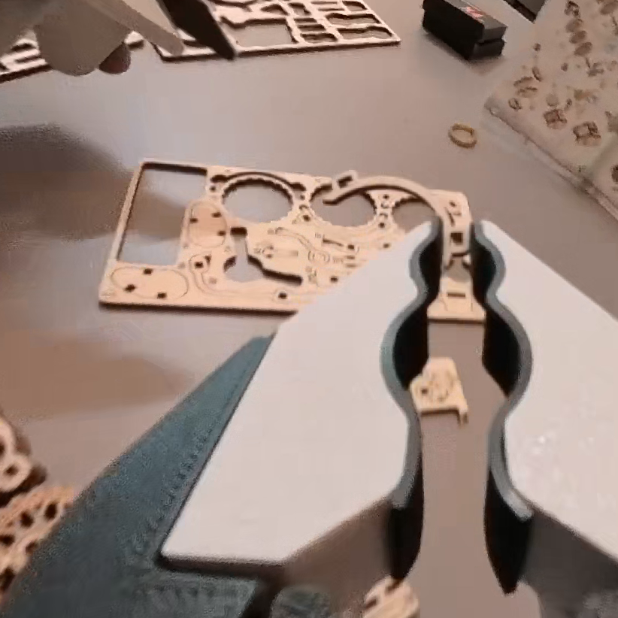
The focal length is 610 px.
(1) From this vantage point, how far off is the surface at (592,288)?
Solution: Looks like 29.2 centimeters.
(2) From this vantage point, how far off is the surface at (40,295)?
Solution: Looks like 26.4 centimeters.
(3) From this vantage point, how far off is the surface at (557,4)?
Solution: Looks like 32.5 centimeters.
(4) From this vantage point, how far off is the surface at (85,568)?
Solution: Looks like 7.2 centimeters.
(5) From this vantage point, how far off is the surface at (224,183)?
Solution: Looks like 31.1 centimeters.
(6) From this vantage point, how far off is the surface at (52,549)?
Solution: Looks like 7.5 centimeters.
